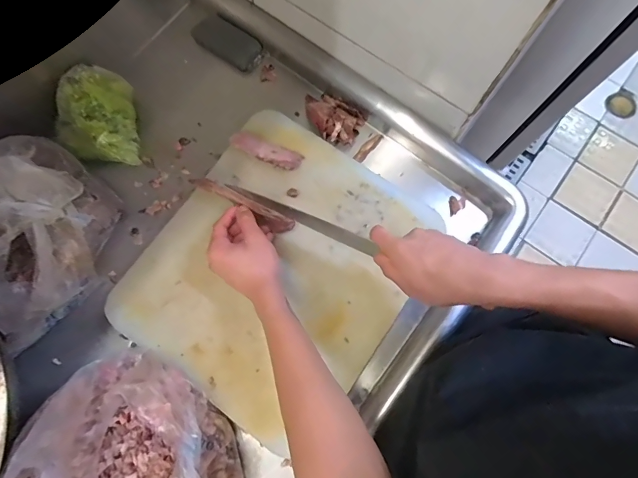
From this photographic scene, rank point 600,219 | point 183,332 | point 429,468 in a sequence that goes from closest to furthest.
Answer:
point 429,468, point 183,332, point 600,219

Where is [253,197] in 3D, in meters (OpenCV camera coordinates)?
(-0.090, -0.057, 0.520)

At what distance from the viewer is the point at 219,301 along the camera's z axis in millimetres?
524

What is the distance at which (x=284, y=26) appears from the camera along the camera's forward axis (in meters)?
0.607

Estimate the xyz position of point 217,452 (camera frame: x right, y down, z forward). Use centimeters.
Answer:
(-12.8, 26.8, 47.3)

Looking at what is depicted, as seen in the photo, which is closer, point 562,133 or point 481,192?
point 481,192

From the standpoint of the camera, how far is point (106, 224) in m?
0.544

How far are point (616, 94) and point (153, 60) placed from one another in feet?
5.579

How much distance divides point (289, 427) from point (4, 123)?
653mm

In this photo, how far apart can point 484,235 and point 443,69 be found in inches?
9.71

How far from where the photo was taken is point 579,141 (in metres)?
1.461

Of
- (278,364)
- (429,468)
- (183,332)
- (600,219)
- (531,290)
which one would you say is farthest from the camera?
(600,219)

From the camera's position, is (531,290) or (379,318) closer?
(531,290)

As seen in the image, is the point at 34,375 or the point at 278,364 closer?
the point at 278,364

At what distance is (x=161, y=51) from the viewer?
628 millimetres

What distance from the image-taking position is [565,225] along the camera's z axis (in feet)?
4.499

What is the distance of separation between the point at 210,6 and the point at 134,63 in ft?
0.523

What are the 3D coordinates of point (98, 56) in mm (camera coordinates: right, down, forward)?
(-368, -306, 629)

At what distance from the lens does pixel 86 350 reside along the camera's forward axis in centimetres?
61.0

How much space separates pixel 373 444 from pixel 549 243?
1292 millimetres

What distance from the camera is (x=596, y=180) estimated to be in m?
1.409

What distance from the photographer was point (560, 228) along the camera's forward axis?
1.369 meters

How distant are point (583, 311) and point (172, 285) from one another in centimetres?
48.1
